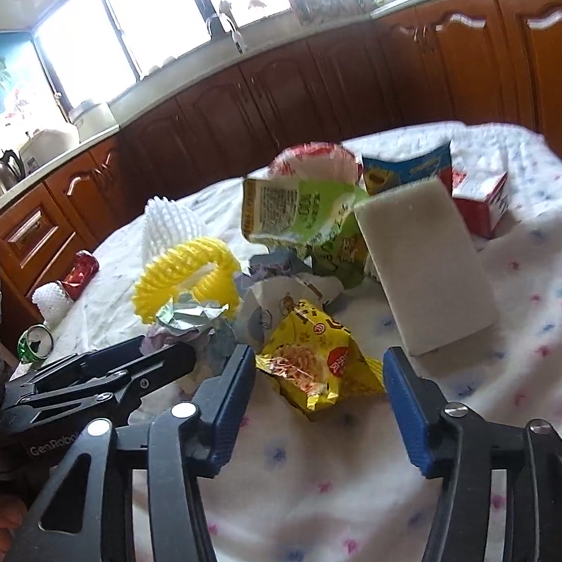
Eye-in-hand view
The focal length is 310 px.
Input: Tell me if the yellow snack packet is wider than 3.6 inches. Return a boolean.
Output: False
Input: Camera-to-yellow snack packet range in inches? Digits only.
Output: 5.3
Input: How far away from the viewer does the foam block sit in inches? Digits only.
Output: 5.4
